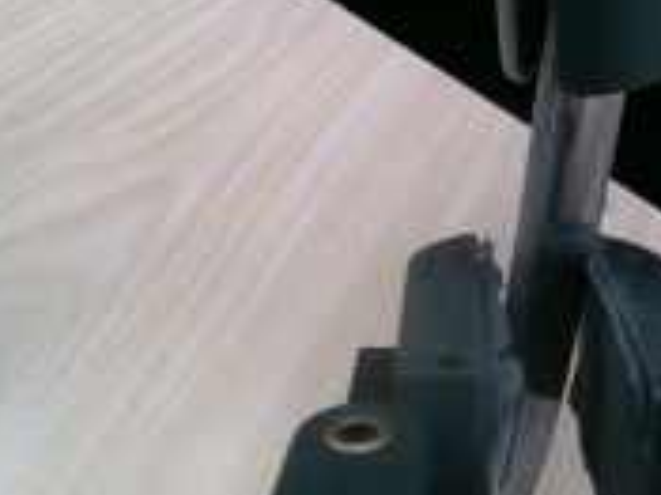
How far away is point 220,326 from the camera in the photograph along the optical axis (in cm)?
26.6

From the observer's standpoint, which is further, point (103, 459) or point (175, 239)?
point (175, 239)

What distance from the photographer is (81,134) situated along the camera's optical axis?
0.30 m

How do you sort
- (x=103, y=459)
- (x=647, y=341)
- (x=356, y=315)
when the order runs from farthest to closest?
(x=356, y=315) > (x=103, y=459) > (x=647, y=341)

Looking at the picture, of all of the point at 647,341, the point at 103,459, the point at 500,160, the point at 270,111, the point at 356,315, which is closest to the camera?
the point at 647,341

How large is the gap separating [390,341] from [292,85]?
145 mm

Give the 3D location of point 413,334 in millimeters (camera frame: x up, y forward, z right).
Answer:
(-9, 84, 9)

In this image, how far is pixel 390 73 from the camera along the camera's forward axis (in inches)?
16.81

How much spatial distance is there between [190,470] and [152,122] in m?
0.15

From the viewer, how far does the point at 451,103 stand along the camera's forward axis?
0.43m

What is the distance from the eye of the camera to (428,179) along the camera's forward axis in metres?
0.37

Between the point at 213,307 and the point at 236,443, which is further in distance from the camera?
the point at 213,307

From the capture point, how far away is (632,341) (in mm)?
79

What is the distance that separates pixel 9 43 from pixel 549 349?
0.913ft

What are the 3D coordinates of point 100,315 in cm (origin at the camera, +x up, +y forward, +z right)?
(-2.0, 25.2, -6.6)

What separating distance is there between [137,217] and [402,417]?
225mm

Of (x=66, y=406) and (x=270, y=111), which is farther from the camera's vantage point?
(x=270, y=111)

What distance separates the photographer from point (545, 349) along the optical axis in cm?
9.9

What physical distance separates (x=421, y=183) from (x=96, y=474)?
19.9 cm

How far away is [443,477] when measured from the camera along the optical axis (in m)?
0.07

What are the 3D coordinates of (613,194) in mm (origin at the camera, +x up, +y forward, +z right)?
(30, 443, 159)

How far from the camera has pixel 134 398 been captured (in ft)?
0.78
